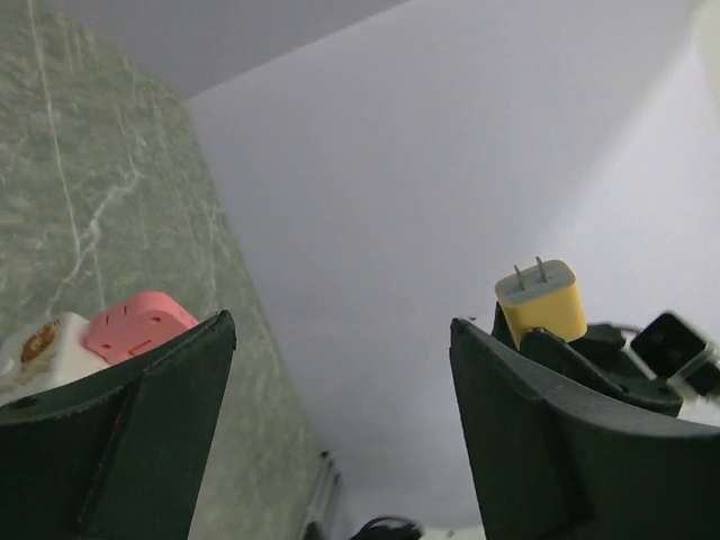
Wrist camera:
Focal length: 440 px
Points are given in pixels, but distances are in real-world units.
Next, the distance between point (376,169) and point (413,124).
Approximately 10.2 centimetres.
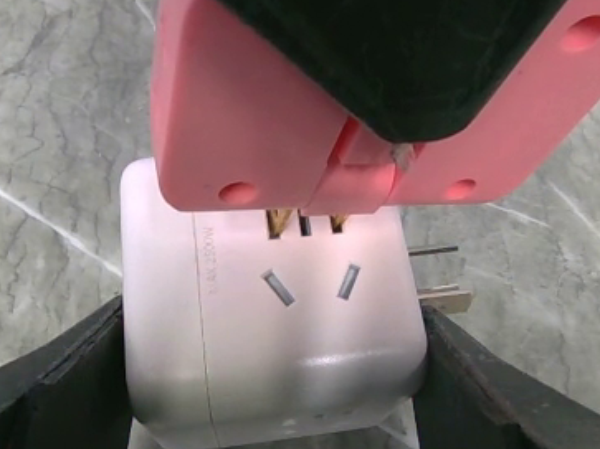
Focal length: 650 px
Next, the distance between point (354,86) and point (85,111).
Approximately 15.9 centimetres.
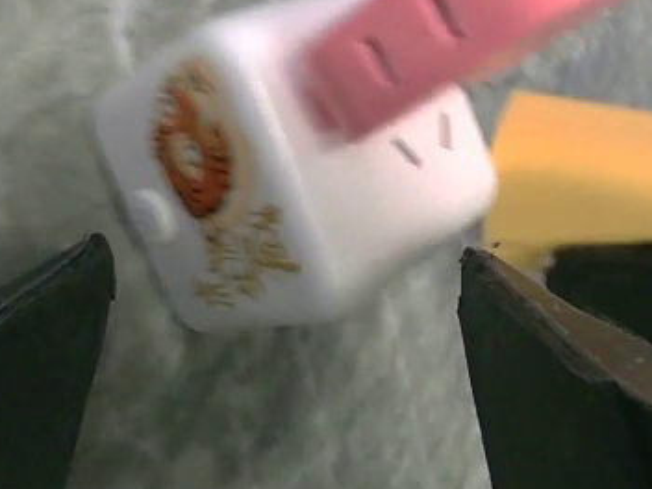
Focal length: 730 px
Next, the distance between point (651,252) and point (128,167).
Approximately 11.1 centimetres.
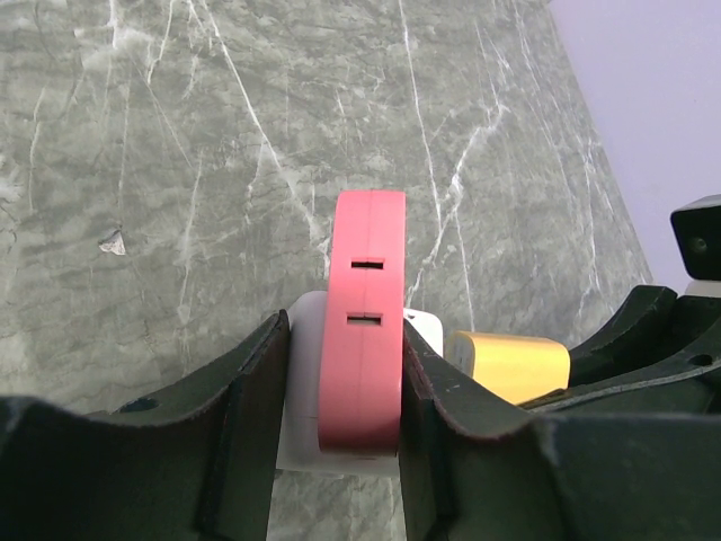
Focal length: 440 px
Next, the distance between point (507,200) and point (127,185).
Approximately 28.9 centimetres.
